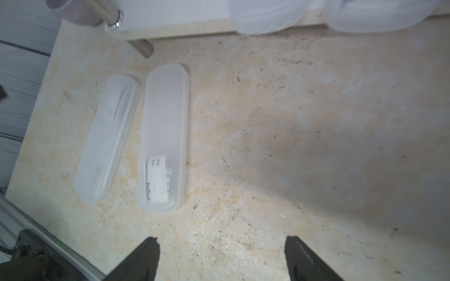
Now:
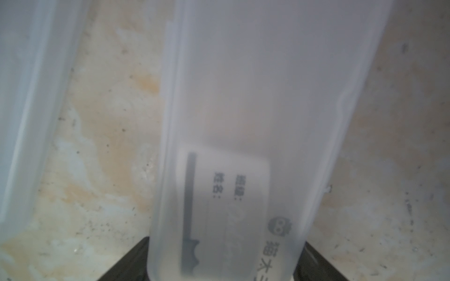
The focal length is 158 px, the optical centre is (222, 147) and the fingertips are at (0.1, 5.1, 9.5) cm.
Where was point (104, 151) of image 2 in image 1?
[130, 164]
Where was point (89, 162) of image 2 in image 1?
[126, 168]
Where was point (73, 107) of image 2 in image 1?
[124, 153]
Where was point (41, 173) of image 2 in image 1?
[114, 175]
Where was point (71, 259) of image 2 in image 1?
[118, 208]
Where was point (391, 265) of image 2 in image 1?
[229, 189]
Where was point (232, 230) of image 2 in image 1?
[157, 176]
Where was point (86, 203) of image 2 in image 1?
[124, 183]
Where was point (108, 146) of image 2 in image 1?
[131, 162]
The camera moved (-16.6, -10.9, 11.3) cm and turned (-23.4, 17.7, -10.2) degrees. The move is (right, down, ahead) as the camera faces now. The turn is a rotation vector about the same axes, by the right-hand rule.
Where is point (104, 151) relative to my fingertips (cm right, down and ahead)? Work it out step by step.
In image 1: (130, 164)
Lens distortion: small
With the camera's turn undone = (130, 164) rotated by (23.4, -17.7, 10.2) degrees = (40, 63)
Parallax in y = 63 − 151 = -88 px
Pixels from centre = 63 − 147 = -84 px
Depth = (focal length × move down − pixels from centre × move ahead) ÷ parallax = (158 × (-10.9) − (-84) × 11.3) ÷ (-88) = (-1722.2 − (-949.2)) ÷ (-88) = -773 ÷ (-88) = 8.8 cm
Right of the camera = (x − centre x) × depth ÷ focal length = (104 − 222) × 8.8 ÷ 158 = -6.6 cm
Down from the camera = (y − centre y) × depth ÷ focal length = (151 − 147) × 8.8 ÷ 158 = 0.2 cm
From the fingertips = (right, down, depth) − fingertips = (-6.6, 0.2, 8.8) − (0.1, 5.1, 9.5) = (-6.7, -4.9, -0.7) cm
If I closed now, would that point be between the fingertips? no
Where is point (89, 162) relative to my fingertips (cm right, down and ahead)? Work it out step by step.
In image 1: (126, 168)
Lens distortion: small
With the camera's turn undone = (126, 168) rotated by (23.4, -17.7, 10.2) degrees = (33, 68)
Parallax in y = 68 − 162 = -94 px
Pixels from centre = 68 − 147 = -79 px
Depth = (focal length × move down − pixels from centre × move ahead) ÷ parallax = (158 × (-10.9) − (-79) × 11.3) ÷ (-94) = (-1722.2 − (-892.7)) ÷ (-94) = -829.5 ÷ (-94) = 8.8 cm
Right of the camera = (x − centre x) × depth ÷ focal length = (89 − 222) × 8.8 ÷ 158 = -7.4 cm
Down from the camera = (y − centre y) × depth ÷ focal length = (162 − 147) × 8.8 ÷ 158 = 0.8 cm
From the fingertips = (right, down, depth) − fingertips = (-7.4, 0.8, 8.8) − (0.1, 5.1, 9.5) = (-7.5, -4.3, -0.7) cm
If I closed now, would that point be between the fingertips? no
